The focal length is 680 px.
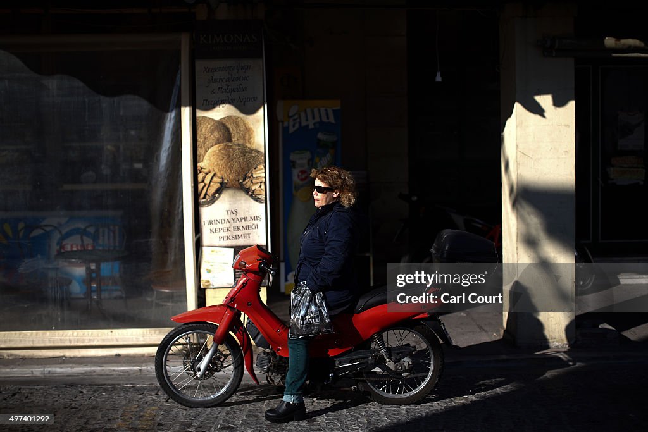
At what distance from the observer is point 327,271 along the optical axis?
4828mm

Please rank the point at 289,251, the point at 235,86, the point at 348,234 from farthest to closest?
1. the point at 289,251
2. the point at 235,86
3. the point at 348,234

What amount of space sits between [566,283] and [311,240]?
10.0 feet

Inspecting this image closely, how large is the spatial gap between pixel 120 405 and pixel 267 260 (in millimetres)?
1701

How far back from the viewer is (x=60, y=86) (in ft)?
22.1

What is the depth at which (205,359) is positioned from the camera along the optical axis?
522 cm

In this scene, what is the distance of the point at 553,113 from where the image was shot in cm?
657

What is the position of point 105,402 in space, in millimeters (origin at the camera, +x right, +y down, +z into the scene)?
(-1776, 1521, 5527)

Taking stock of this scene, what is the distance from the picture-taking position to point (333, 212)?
16.2 ft

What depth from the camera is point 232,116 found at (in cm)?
652

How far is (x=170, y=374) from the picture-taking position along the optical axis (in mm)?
5371

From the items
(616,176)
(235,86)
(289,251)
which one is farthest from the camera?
(616,176)

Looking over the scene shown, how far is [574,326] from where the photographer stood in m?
6.79

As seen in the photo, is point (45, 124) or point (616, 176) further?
point (616, 176)

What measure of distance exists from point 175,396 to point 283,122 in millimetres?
3876

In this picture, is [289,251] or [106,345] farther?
[289,251]

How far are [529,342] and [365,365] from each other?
2.27 meters

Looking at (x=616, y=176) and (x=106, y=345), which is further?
(x=616, y=176)

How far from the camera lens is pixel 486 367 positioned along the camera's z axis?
6324 mm

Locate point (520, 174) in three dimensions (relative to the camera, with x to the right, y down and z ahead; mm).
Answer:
(1909, -406, 6594)

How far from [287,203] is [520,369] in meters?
3.32

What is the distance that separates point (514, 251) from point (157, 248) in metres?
3.56

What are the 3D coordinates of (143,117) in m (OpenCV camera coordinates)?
(-1.80, -0.98, 6.78)
